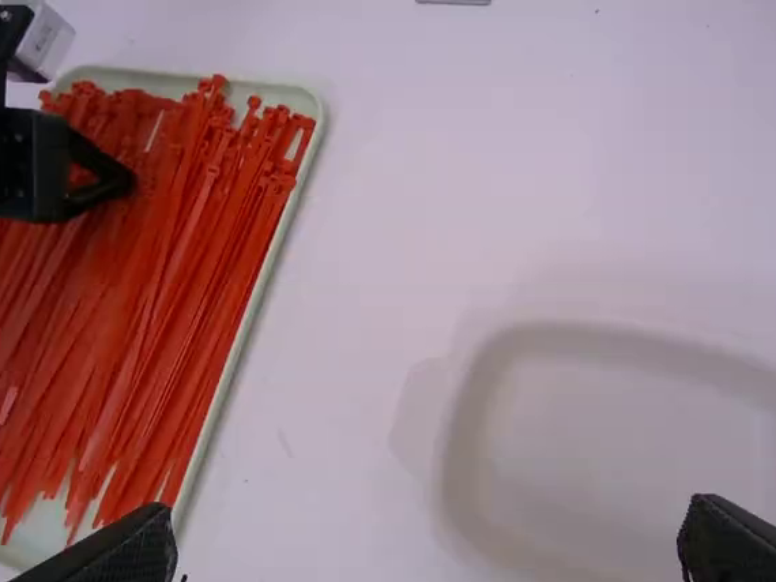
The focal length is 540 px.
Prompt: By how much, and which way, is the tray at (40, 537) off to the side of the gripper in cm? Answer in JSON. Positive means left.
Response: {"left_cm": 25.9}

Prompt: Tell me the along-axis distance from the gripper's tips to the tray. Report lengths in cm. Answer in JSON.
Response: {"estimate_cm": 18.5}

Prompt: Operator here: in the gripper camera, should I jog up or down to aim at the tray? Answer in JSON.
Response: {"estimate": "down"}

